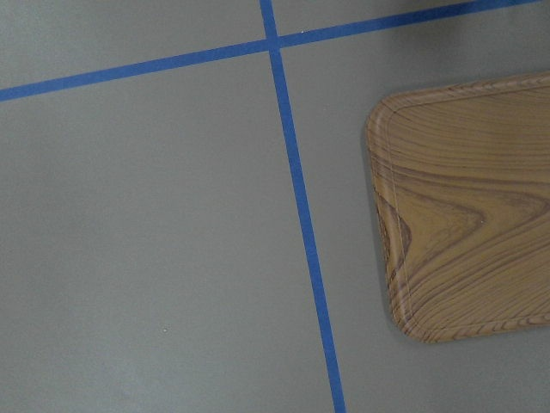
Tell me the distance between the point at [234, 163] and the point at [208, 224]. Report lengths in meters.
~0.059 meters
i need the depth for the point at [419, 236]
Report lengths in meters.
~0.338 meters
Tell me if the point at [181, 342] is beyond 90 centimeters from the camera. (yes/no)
No
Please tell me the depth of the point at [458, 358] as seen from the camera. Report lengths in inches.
~14.1 inches
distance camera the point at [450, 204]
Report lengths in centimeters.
~33.6 centimeters
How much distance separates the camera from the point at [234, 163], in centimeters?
~35.1 centimeters
